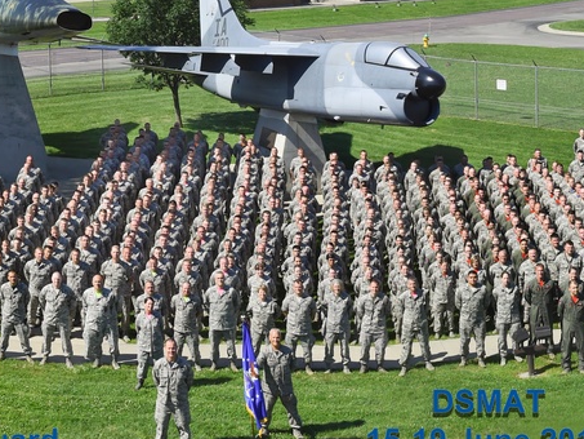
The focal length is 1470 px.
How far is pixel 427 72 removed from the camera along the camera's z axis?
99.3ft

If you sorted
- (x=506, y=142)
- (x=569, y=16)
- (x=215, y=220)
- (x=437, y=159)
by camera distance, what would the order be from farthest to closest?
(x=569, y=16) → (x=506, y=142) → (x=437, y=159) → (x=215, y=220)

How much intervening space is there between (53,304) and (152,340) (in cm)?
215

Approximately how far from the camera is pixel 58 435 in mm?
17923

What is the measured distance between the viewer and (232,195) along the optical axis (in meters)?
29.1

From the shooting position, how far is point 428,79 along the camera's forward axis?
30108mm

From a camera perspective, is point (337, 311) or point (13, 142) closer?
point (337, 311)

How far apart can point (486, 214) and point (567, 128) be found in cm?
1542

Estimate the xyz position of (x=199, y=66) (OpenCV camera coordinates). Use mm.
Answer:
(-2221, -3665, 35246)

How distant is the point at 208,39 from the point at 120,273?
15577 millimetres

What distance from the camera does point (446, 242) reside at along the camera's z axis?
84.6 ft

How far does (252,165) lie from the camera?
94.6 ft

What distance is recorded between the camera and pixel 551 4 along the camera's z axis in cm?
6890

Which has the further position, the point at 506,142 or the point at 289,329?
the point at 506,142

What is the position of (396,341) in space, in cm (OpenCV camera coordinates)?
(161, 189, 2306)

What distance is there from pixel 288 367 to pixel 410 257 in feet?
24.6

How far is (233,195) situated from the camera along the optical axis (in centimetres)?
2798

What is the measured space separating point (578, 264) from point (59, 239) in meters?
8.18

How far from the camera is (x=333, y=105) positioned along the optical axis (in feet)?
105

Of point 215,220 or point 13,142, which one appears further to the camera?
point 13,142

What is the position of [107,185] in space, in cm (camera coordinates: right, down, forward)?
(-350, -65, 2781)

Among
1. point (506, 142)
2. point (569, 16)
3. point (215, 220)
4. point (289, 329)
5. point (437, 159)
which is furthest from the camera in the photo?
point (569, 16)

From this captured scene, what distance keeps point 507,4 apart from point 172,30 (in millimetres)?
33266
